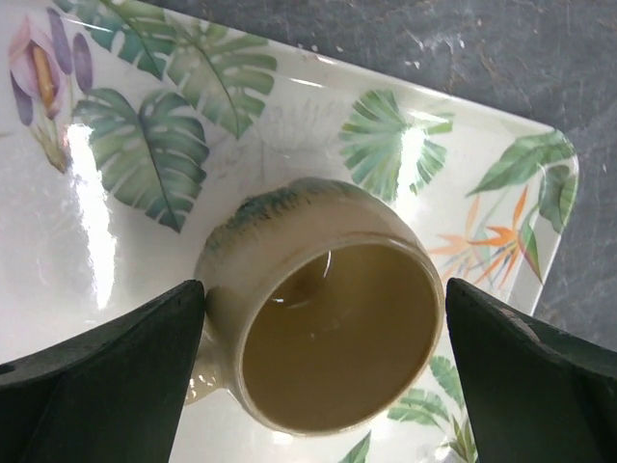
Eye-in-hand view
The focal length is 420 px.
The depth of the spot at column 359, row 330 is 19.4 centimetres.
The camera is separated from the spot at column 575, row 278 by 33.5 centimetres.
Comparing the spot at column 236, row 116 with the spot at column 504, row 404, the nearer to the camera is the spot at column 504, row 404.
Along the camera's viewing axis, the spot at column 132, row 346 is 9.5 centimetres out.
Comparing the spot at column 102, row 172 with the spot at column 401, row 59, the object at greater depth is the spot at column 401, row 59.
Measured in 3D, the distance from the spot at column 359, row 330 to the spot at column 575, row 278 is 24.3 centimetres.
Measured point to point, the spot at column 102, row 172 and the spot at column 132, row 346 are 12.0 centimetres apart.
